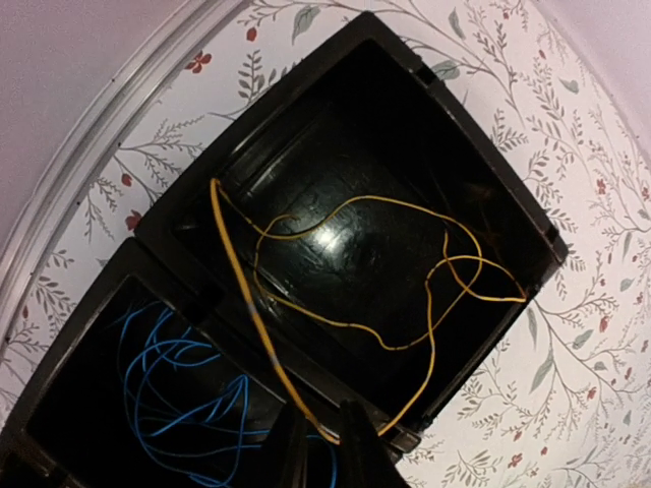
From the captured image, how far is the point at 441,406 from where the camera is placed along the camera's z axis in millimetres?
167

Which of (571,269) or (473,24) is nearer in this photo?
(473,24)

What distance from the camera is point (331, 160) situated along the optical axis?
190 mm

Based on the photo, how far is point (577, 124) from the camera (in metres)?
0.227

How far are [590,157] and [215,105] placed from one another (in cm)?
29.5

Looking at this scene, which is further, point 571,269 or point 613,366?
point 613,366

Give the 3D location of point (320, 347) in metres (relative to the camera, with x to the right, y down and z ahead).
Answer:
(-0.001, 0.061, 0.190)

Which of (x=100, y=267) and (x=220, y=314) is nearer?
(x=220, y=314)

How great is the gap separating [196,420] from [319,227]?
138 mm

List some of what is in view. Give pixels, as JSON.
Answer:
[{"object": "single yellow cable", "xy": [246, 290]}]

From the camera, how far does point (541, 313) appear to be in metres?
0.228

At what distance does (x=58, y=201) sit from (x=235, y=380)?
17.5 cm

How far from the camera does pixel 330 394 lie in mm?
119

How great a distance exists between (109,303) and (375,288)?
0.141 metres

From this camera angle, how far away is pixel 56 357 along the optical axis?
0.330 ft

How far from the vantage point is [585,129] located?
0.229 m

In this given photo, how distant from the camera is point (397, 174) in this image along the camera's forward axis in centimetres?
19.7

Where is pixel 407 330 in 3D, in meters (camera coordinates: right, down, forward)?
(0.052, 0.056, 0.202)
